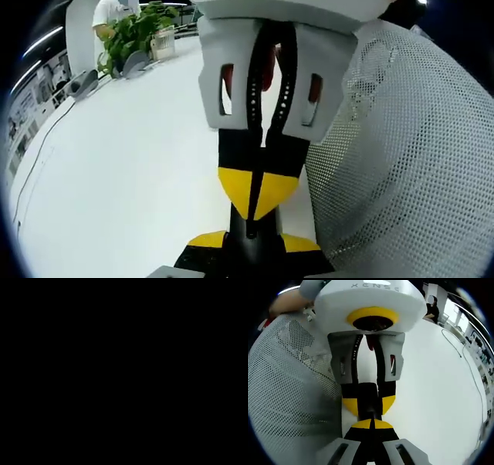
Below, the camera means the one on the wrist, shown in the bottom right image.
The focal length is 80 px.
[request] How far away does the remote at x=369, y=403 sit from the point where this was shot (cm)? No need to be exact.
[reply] 14 cm
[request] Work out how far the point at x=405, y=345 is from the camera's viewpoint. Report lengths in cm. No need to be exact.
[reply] 24 cm
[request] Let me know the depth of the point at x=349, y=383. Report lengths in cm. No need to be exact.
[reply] 11 cm
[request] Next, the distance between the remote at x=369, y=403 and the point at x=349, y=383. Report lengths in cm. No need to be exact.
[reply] 6 cm
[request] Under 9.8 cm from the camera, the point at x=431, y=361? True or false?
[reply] false
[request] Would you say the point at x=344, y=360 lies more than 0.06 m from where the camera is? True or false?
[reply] true
